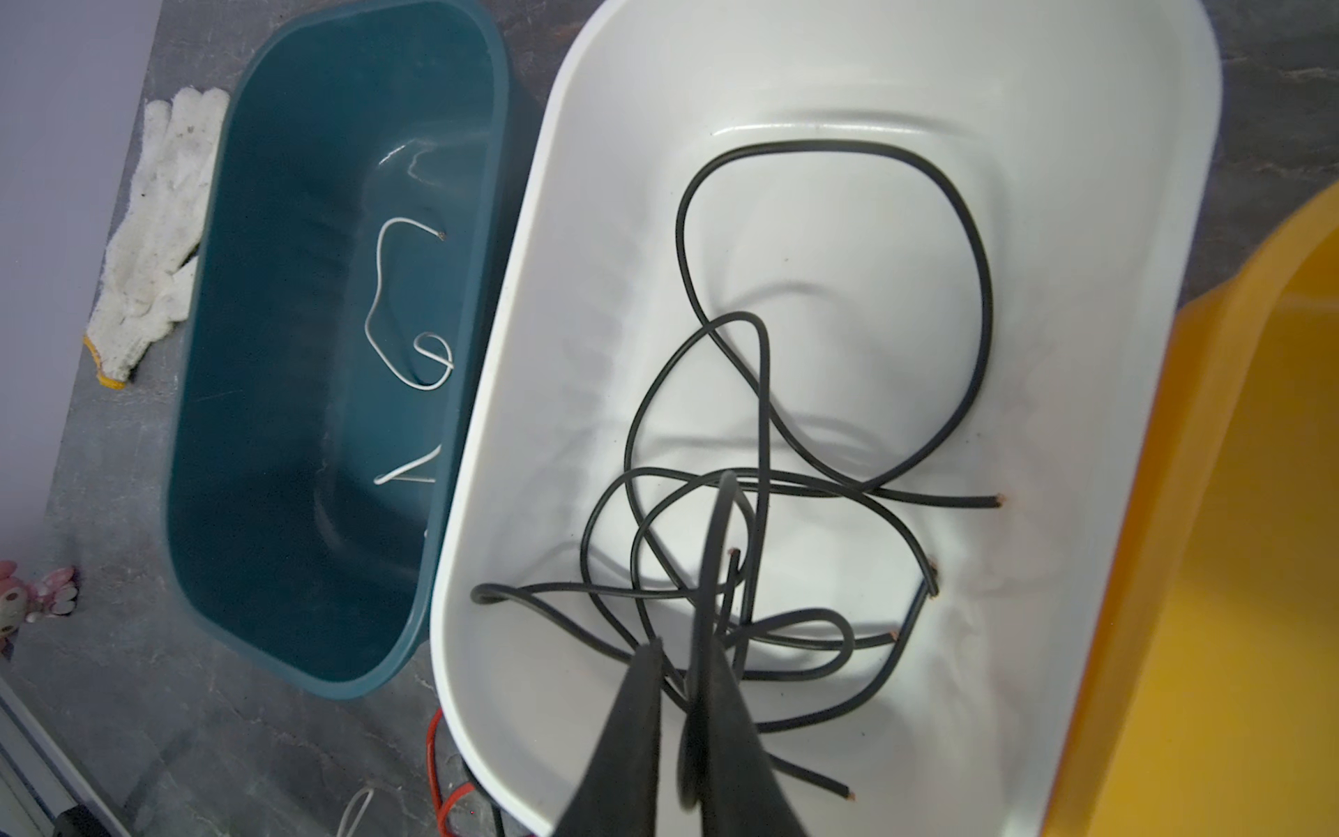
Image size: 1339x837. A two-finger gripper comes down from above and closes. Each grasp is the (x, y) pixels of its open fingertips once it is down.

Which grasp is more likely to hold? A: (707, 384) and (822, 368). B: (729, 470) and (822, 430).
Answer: B

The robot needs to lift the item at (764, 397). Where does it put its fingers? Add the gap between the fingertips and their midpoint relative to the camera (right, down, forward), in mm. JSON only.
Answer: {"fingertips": [[719, 435], [818, 422]], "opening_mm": 37, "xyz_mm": [34, 9, 176]}

